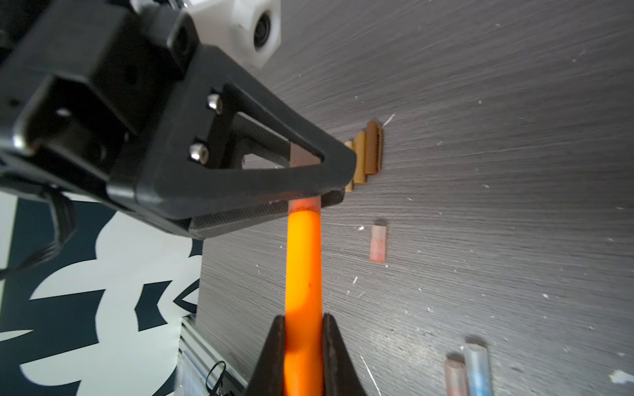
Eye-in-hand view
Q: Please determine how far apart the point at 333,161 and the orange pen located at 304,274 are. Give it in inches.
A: approximately 1.7 in
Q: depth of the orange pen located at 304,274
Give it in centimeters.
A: approximately 8.5 cm
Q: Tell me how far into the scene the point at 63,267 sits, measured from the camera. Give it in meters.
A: approximately 0.432 m
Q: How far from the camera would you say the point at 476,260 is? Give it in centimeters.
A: approximately 19.1 cm
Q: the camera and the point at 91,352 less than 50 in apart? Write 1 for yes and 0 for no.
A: 1
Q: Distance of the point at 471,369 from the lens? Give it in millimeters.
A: approximately 183 mm
